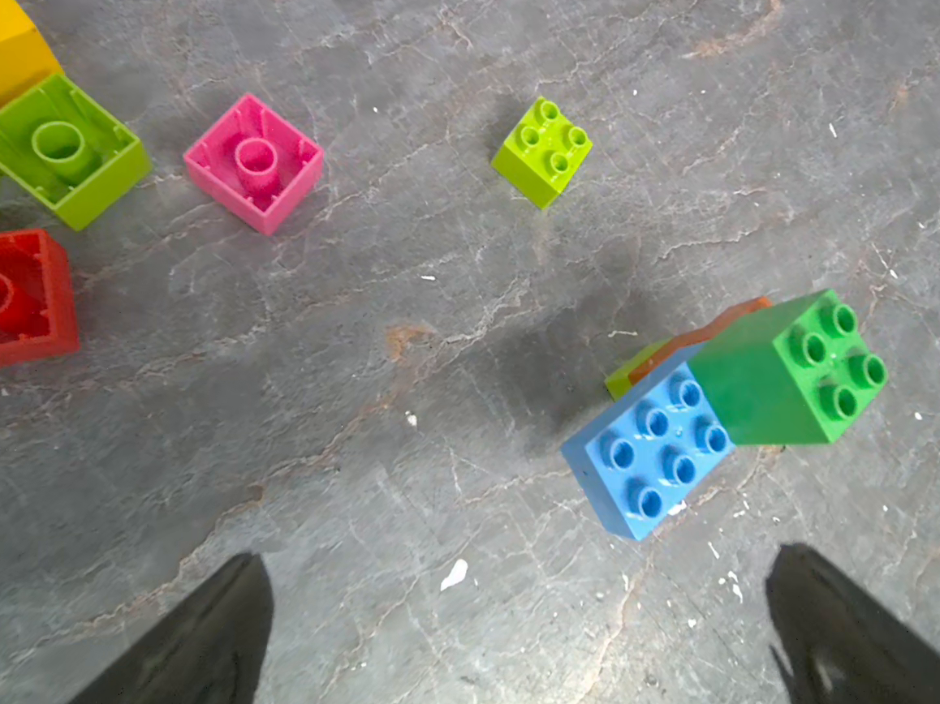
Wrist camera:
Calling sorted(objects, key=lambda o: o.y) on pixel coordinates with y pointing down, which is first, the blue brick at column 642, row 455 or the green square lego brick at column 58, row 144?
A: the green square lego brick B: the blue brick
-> A
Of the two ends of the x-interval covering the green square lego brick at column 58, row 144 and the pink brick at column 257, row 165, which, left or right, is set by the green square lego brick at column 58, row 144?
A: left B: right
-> A
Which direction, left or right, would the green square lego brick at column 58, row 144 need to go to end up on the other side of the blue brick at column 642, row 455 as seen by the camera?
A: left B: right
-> B
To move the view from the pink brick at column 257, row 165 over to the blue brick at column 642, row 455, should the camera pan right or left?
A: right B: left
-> A
